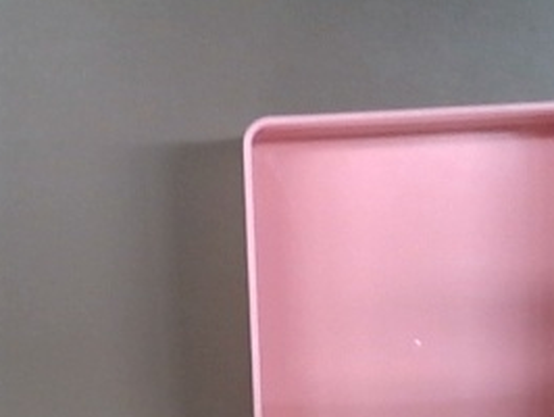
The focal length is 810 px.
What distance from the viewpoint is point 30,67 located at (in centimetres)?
52.9

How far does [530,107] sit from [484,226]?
13.3cm

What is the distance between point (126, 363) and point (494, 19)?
0.340m

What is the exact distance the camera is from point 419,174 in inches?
22.26

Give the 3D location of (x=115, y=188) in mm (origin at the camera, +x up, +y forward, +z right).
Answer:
(13, 542, -111)

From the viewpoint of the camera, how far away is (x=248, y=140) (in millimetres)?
459

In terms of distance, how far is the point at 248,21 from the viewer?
54.5 centimetres

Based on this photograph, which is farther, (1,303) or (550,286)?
(550,286)

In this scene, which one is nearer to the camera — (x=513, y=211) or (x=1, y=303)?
(x=1, y=303)

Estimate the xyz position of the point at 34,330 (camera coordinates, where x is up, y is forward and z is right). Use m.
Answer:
(-0.085, 0.542, -0.169)

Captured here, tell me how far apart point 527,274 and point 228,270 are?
0.205 meters

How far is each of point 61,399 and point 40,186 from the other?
0.150m

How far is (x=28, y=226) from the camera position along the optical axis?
1.761ft

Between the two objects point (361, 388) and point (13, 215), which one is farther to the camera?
point (361, 388)

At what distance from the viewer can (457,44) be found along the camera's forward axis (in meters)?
0.563

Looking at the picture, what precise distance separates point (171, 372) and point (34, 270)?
0.119m

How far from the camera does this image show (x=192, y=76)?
21.38 inches

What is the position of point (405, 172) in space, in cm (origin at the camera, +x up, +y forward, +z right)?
(2.4, 56.4, 8.4)

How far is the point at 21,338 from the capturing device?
21.33 inches

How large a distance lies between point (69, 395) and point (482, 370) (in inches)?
11.34

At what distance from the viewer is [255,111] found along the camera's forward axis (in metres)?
0.550
